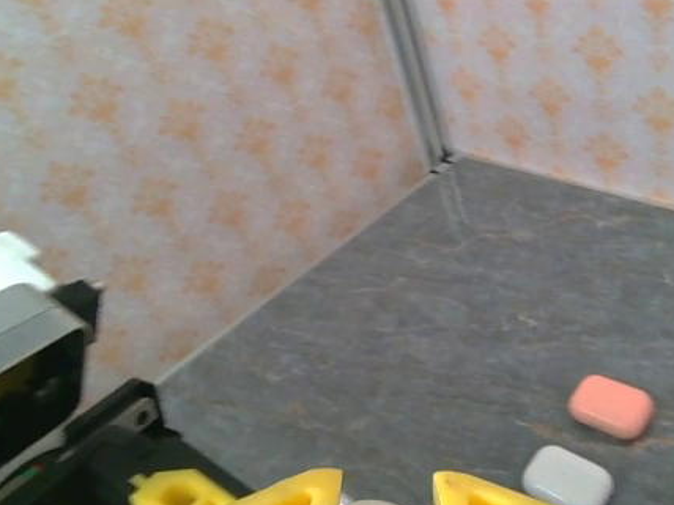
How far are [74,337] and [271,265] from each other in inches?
27.13

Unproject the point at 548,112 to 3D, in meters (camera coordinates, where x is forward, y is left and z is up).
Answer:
(0.745, -0.262, 0.174)

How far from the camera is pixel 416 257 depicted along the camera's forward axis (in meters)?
0.73

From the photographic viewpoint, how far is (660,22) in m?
0.57

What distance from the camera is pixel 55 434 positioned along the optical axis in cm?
20.9

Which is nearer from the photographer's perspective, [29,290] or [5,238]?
[29,290]

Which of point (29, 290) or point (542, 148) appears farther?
point (542, 148)

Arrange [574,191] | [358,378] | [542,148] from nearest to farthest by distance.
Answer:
1. [358,378]
2. [574,191]
3. [542,148]

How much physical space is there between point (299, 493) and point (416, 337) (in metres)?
0.55

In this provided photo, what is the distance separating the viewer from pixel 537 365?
1.777 ft

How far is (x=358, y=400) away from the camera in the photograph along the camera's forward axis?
58.7 cm

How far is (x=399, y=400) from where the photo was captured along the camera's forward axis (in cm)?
56.9

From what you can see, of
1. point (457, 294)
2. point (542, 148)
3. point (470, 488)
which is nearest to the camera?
point (470, 488)

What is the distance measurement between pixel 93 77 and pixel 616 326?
57.8cm

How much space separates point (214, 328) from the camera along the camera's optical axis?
83.4 cm

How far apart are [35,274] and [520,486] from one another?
0.39 meters

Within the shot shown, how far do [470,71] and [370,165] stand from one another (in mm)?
194

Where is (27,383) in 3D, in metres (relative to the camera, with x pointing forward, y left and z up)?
(0.164, 0.079, -0.034)

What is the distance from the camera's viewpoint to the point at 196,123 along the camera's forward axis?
2.428ft

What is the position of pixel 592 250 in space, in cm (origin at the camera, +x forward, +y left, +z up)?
(63.4, -27.3, 0.2)

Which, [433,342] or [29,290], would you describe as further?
[433,342]

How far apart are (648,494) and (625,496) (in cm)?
1.5

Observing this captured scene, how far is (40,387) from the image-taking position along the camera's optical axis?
17.1 centimetres
